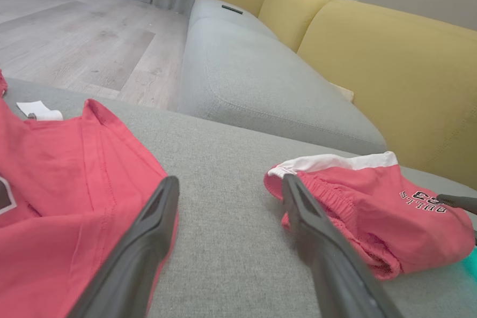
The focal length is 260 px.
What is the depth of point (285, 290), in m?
0.194
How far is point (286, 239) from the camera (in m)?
0.232
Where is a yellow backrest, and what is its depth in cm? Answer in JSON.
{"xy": [463, 96], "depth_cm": 62.1}
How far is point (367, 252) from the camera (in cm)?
21.7
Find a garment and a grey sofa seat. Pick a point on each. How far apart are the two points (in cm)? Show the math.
Garment: pixel (408, 233), depth ≈ 21.5 cm
Grey sofa seat: pixel (234, 293), depth ≈ 18.0 cm
Difference in the image plane ≈ 14.9 cm
Depth difference = 21.5 - 18.0 = 3.5 cm
Distance = sqrt(difference in the image plane^2 + depth difference^2) = sqrt(14.9^2 + 3.5^2) = 15.3 cm
